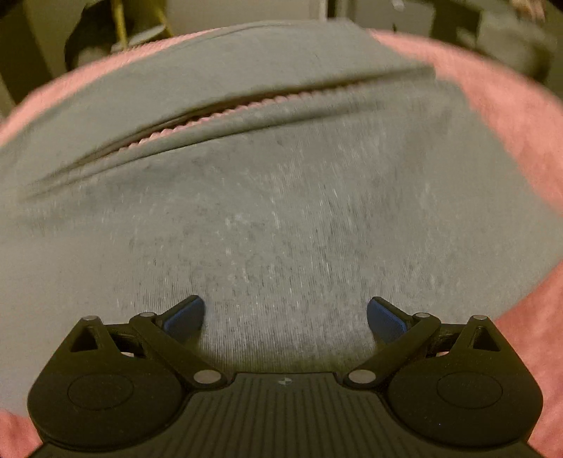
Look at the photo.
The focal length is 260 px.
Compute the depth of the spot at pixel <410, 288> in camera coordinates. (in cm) 14.1 cm
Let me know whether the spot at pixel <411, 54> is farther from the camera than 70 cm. No
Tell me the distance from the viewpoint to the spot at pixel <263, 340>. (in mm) 124 mm
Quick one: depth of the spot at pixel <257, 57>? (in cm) 26.8 cm
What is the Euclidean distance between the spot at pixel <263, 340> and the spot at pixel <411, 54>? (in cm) 42.9 cm
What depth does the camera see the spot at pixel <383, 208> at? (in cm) 16.2 cm
